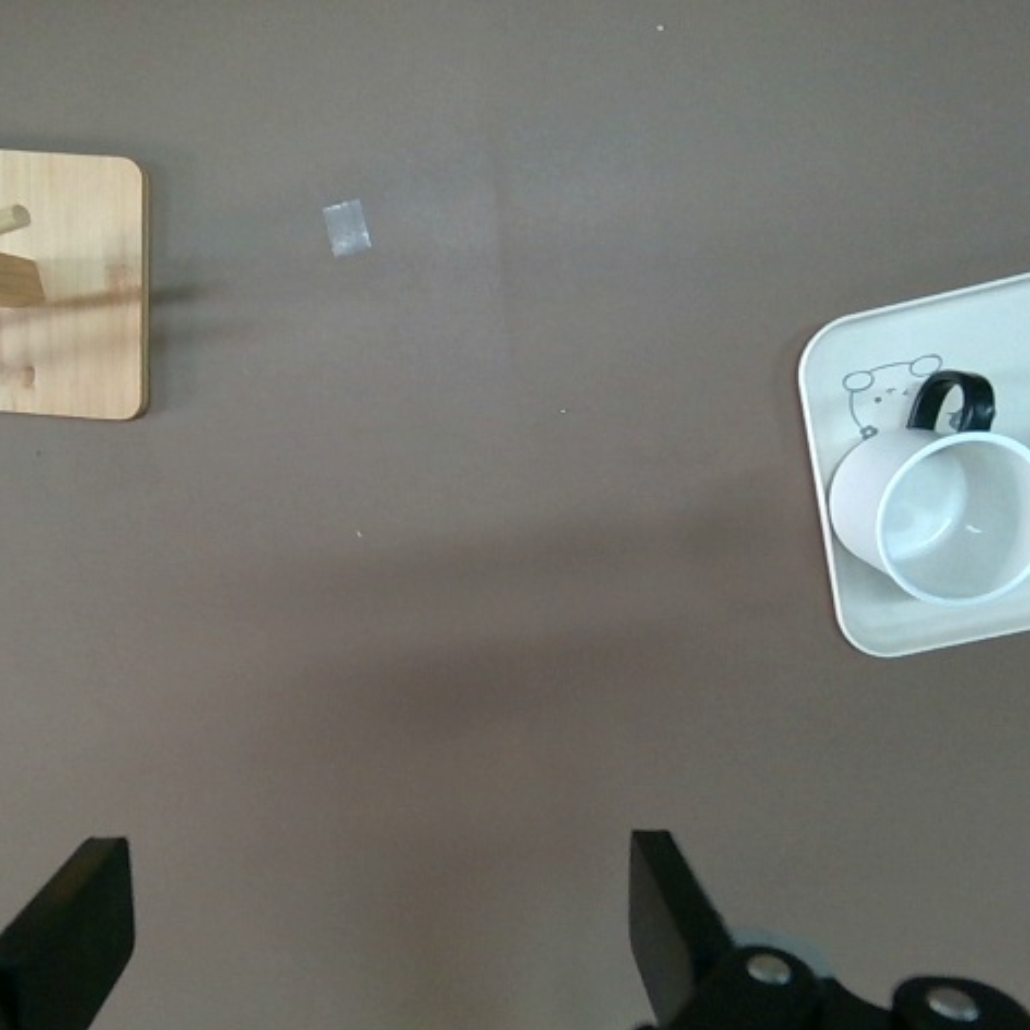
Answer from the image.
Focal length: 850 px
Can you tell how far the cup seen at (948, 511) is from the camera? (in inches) 20.7 in
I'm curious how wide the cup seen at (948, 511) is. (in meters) 0.107 m
